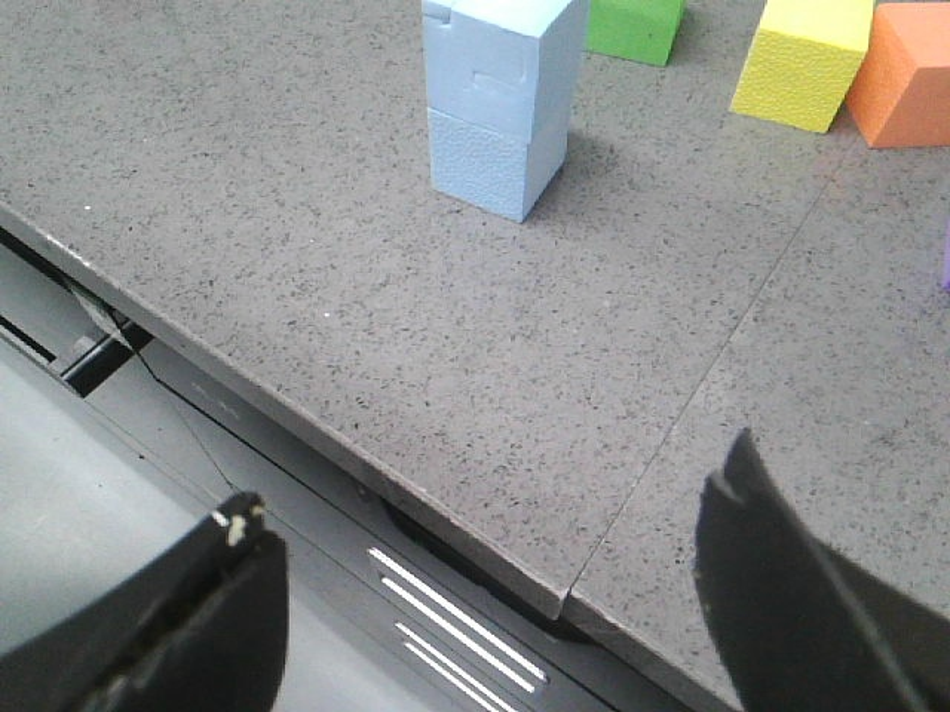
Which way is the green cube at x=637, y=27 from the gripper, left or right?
right
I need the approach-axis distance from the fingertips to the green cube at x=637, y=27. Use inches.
16.7 in
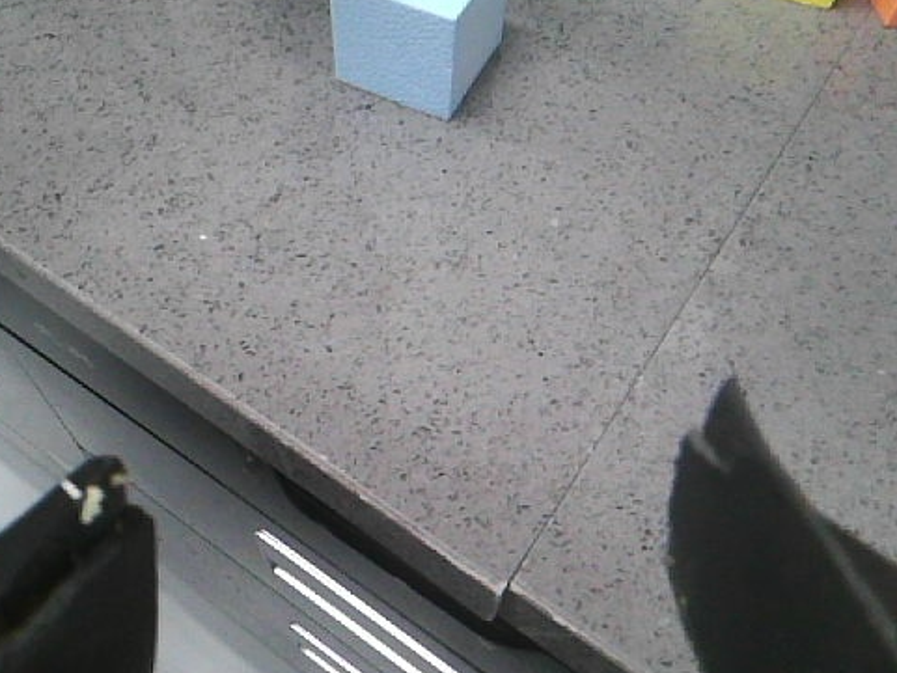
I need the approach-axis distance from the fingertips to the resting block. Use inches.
11.4 in
